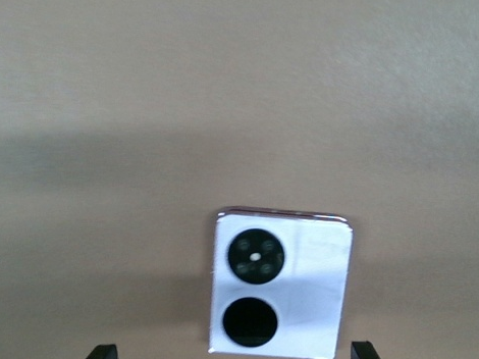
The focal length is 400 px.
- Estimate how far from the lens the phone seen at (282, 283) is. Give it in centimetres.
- About 20.8 centimetres.
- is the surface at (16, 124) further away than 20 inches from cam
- No.
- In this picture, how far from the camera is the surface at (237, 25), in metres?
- About 0.204 metres.
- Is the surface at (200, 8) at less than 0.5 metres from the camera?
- Yes.
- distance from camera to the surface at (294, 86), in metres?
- About 0.207 metres.
